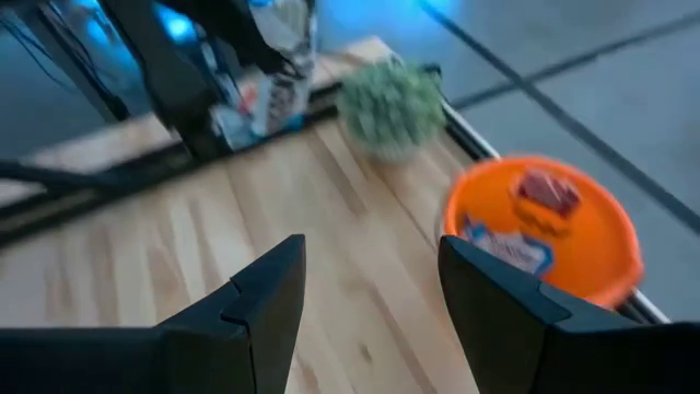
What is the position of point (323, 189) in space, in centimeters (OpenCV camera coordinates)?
(-3.8, -0.7, 54.5)

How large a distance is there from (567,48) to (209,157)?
2307mm

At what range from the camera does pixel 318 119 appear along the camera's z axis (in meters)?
0.635

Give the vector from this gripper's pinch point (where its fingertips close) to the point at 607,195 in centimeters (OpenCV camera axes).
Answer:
(24.4, -1.7, 23.6)

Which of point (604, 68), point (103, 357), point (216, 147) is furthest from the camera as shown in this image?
point (604, 68)

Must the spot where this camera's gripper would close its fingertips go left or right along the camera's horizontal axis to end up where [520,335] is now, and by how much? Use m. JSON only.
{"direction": "right", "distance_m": 0.022}

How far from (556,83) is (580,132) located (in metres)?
0.382

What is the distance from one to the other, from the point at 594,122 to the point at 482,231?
67.82 inches

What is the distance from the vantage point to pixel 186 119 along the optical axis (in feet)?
1.658

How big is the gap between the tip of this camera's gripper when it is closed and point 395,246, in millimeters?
377

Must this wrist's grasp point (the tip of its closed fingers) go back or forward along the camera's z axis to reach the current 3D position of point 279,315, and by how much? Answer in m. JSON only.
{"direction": "back", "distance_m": 0.032}

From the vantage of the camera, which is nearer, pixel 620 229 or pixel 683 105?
pixel 620 229

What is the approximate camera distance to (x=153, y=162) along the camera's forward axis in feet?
1.940

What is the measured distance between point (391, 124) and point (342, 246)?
17.7cm

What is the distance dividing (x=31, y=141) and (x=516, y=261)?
7.717 ft

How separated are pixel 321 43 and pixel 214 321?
251.8cm

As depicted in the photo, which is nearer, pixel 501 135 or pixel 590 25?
pixel 501 135

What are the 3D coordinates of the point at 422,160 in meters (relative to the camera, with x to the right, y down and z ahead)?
(0.118, -0.054, 0.564)

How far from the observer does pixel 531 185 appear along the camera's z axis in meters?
0.396

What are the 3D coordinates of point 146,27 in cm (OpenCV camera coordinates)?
(-24.9, -20.5, 43.5)

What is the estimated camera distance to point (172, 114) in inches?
18.76

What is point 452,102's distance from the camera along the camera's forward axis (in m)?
1.906

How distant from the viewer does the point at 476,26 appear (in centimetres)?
233.3

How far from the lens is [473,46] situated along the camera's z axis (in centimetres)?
221.0

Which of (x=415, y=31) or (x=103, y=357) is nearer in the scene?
(x=103, y=357)

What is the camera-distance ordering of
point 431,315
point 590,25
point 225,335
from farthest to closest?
point 590,25
point 431,315
point 225,335

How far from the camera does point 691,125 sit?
5.466 feet
